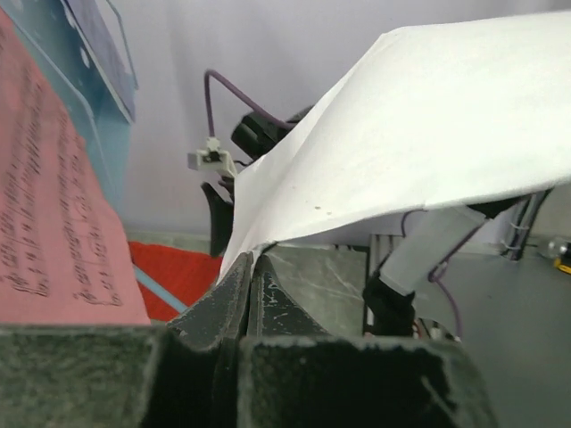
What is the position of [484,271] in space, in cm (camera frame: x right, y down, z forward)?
(41.1, 12.0, 81.0)

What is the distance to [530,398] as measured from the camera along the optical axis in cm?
58.7

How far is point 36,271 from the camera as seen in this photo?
0.664 feet

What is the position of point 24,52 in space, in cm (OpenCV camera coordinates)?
(-18.8, -11.7, 26.8)

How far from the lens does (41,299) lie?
196 millimetres

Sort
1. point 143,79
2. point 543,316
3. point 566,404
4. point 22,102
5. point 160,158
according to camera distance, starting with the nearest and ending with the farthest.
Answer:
point 22,102 < point 566,404 < point 543,316 < point 143,79 < point 160,158

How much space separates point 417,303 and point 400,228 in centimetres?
21.7

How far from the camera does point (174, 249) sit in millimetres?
941

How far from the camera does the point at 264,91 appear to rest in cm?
78.6

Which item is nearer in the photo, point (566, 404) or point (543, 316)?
point (566, 404)

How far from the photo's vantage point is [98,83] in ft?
1.284

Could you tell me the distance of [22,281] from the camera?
19.0 cm

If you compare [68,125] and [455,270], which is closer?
[68,125]

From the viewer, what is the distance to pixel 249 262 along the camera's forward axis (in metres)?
0.127

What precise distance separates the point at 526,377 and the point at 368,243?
407mm

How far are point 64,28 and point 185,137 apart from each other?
537mm

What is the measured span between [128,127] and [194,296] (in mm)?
470

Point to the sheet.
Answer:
(465,125)
